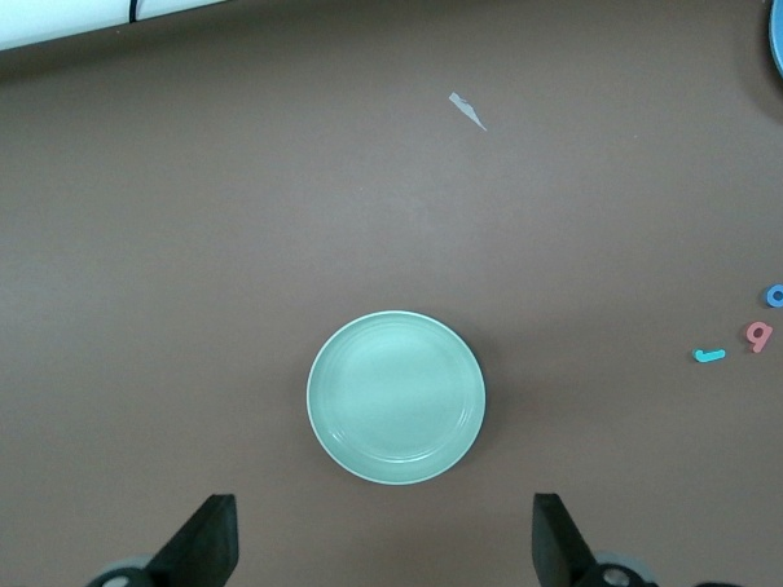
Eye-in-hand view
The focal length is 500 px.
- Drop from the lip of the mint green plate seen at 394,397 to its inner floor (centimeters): 2 cm
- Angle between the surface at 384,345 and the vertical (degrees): 88 deg
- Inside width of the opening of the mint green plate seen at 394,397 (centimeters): 19 cm
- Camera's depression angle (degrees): 84 deg
